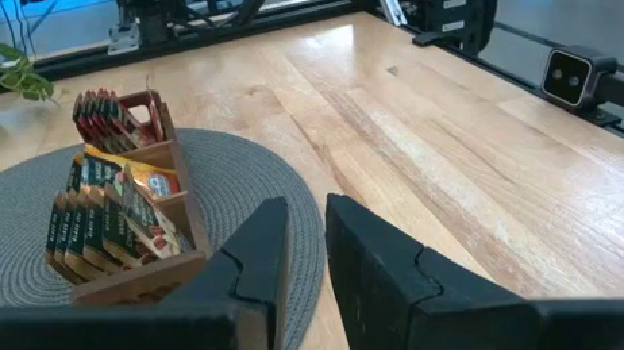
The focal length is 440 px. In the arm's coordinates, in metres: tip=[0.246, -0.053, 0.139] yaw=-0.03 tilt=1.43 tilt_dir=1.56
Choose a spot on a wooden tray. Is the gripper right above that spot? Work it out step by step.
Wooden tray: at (142, 285)
Spot straight below the gripper: below the picture
Gap right in the picture ≈ -0.089 m
Gap up in the picture ≈ 0.078 m
Picture right, in the arm's axes = (cos(yaw), sin(yaw)) = (cos(-0.03), sin(-0.03)) = (1.000, -0.030)
Picture up, in the arm's axes = (-sin(yaw), cos(yaw)) = (0.030, 1.000)
Move = gap right × picture right + gap up × picture up = -0.089 × (1.000, -0.030) + 0.078 × (0.030, 1.000) = (-0.087, 0.081) m
Target = tip + move = (0.246, -0.053) + (-0.087, 0.081) = (0.159, 0.028) m
Length of the move = √((-0.087)² + 0.081²) = 0.119 m
Lined up (within 0.02 m)? 0.119 ≥ 0.02, so no
